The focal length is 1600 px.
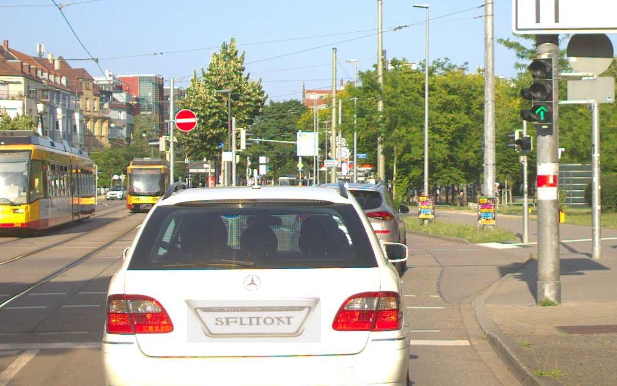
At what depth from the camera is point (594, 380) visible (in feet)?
36.6

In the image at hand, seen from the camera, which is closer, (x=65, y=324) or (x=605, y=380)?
(x=605, y=380)

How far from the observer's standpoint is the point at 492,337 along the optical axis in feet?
52.2

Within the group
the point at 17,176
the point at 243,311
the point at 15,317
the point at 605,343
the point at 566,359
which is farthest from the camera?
the point at 17,176

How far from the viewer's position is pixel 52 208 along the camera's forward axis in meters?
52.0

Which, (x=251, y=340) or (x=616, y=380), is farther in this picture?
(x=616, y=380)

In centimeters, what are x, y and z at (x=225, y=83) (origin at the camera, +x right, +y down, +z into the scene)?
(-294, -389, 5717)

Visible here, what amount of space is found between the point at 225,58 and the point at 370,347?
49509 mm

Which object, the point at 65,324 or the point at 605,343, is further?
the point at 65,324

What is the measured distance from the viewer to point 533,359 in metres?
12.7

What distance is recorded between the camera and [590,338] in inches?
593

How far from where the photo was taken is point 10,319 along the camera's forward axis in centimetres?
1809

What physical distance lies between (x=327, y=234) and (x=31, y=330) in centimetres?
883

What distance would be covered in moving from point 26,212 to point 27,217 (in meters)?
0.19

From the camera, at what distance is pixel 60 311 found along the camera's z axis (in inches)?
755

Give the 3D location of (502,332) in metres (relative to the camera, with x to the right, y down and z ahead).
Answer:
(1.96, 1.40, 16.16)

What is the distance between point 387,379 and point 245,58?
49.8m

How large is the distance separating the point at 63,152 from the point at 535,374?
42.8 meters

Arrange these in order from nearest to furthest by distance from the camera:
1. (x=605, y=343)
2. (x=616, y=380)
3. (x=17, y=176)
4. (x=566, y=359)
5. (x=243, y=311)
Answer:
1. (x=243, y=311)
2. (x=616, y=380)
3. (x=566, y=359)
4. (x=605, y=343)
5. (x=17, y=176)

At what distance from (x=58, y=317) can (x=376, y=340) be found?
10.6 meters

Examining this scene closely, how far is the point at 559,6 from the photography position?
19.6 meters

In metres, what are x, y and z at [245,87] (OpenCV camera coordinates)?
(-2.22, -3.73, 56.84)

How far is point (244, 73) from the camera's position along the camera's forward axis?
56.9m
